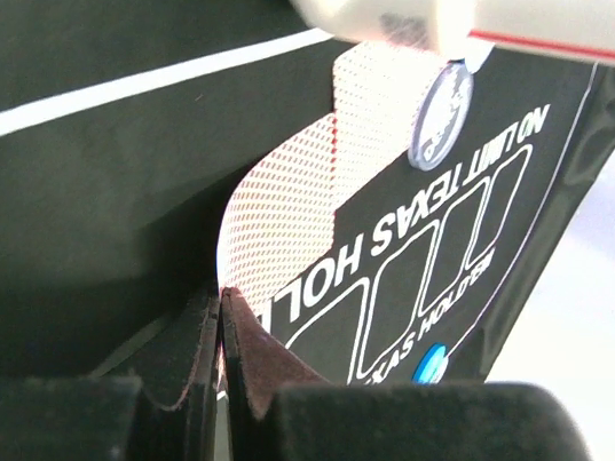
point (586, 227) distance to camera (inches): 26.1
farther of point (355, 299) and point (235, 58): point (355, 299)
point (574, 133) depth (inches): 22.1
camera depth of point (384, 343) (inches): 13.1
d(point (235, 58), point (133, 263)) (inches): 2.4
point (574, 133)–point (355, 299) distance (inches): 16.3
